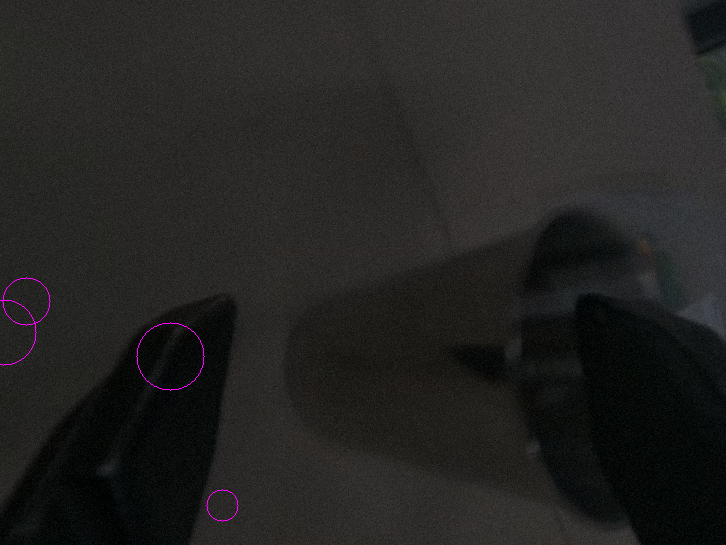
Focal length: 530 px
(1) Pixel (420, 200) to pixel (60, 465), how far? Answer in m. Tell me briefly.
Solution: The estimated distance from pixel (60, 465) to pixel (420, 200) is 0.192 metres.
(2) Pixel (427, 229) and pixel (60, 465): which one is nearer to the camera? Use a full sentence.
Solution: Of pixel (427, 229) and pixel (60, 465), the shallower in depth is pixel (60, 465).
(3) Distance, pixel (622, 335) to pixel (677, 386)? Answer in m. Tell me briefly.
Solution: Between pixel (622, 335) and pixel (677, 386), the distance is 0.014 metres.
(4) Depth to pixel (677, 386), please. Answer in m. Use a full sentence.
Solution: From where the picture was taken, pixel (677, 386) is about 0.069 metres away.
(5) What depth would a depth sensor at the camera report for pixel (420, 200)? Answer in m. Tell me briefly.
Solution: The camera depth at pixel (420, 200) is 0.232 metres.
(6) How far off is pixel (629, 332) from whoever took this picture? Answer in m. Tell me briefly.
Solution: The distance between the lens and pixel (629, 332) is 0.080 metres.
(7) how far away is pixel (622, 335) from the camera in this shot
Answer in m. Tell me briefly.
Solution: Pixel (622, 335) is at a depth of 0.082 metres.
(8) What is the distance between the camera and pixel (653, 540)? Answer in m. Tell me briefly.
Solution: The distance from the camera to pixel (653, 540) is 0.074 metres.
